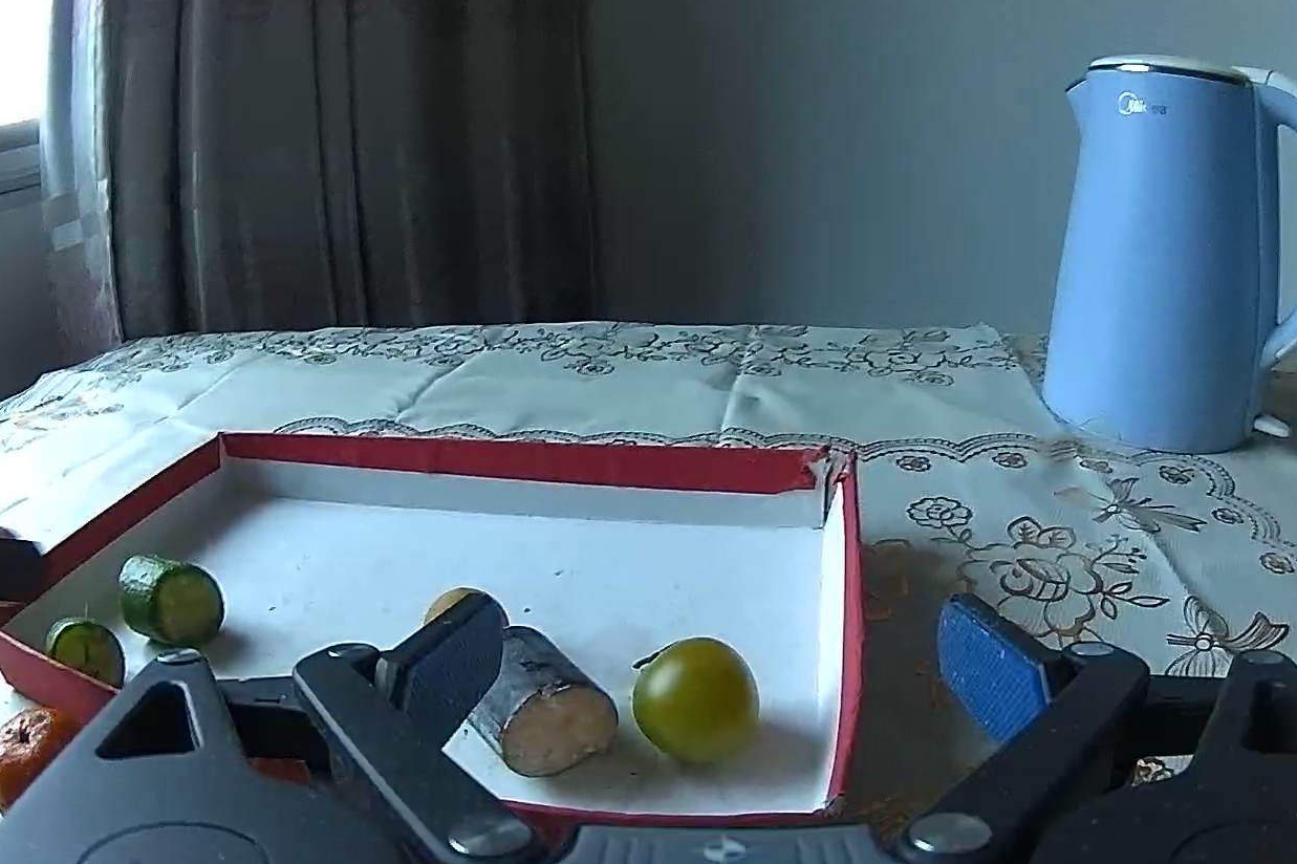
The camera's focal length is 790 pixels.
straight-line distance the box near (621,549) to the green fruit near (696,691):
5 inches
which nearer the green fruit near (696,691) or the blue kettle:
the green fruit
